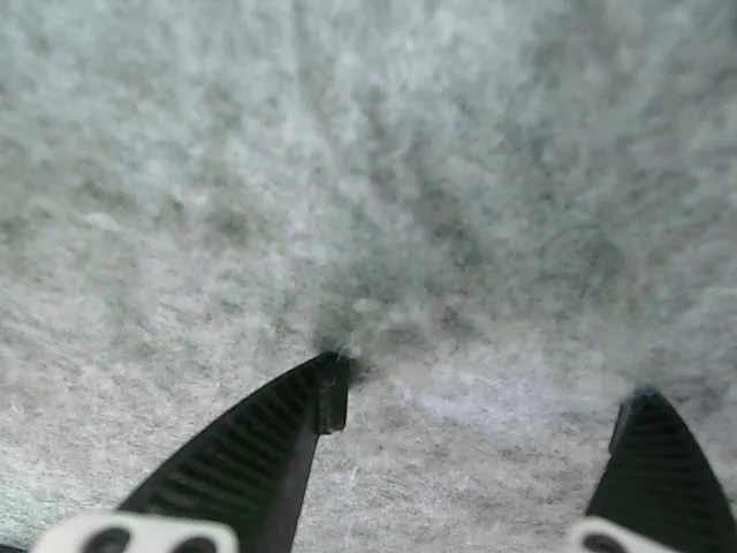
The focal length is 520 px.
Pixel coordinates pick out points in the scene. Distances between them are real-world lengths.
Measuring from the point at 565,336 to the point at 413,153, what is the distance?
4.7cm

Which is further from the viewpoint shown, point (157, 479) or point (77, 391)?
point (77, 391)

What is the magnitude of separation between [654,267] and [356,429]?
7.9 cm

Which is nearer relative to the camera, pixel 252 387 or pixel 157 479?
pixel 157 479

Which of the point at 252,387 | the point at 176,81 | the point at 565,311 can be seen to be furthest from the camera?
the point at 252,387

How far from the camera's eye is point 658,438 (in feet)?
0.315

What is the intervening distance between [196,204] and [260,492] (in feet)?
0.153

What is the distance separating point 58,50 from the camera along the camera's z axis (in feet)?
0.222

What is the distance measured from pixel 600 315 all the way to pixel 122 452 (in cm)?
13.9

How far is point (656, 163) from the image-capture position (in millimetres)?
69

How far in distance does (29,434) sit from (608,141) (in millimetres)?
172

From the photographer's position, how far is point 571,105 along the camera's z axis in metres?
0.065

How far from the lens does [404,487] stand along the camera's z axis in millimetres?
150

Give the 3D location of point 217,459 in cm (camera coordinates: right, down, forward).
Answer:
(-2.6, 3.0, 8.5)

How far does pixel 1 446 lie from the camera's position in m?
0.163

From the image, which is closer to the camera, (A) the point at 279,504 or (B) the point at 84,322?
(A) the point at 279,504

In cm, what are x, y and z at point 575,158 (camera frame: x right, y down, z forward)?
(2.6, -1.6, 7.0)

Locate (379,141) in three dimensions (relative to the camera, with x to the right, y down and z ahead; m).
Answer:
(0.000, -0.019, 0.072)

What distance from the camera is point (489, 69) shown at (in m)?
0.063

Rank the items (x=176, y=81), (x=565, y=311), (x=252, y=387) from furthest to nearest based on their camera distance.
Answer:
1. (x=252, y=387)
2. (x=565, y=311)
3. (x=176, y=81)

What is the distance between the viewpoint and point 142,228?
89mm

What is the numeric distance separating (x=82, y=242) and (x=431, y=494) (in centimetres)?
11.3

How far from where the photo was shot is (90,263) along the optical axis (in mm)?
97
